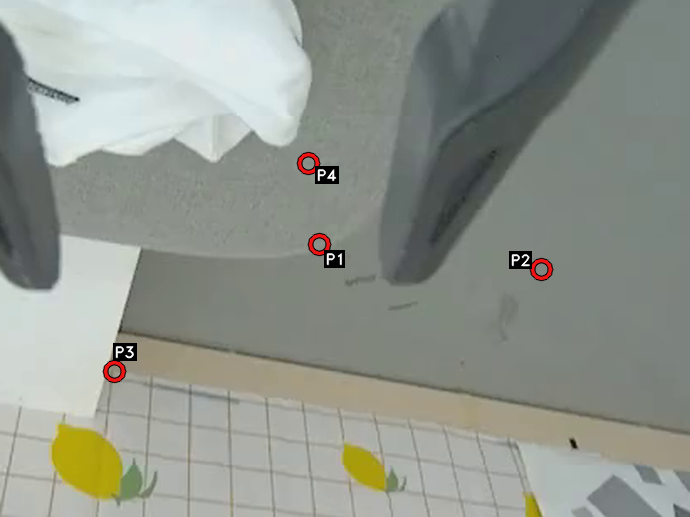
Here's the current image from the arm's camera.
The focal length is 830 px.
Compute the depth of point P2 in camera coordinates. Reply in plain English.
Point P2 sits about 104.2 cm away.
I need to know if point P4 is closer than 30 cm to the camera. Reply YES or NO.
NO.
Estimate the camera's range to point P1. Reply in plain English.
It's roughly 50.6 cm from the lens.
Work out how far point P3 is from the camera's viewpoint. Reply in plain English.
The camera is 96.8 cm from point P3.
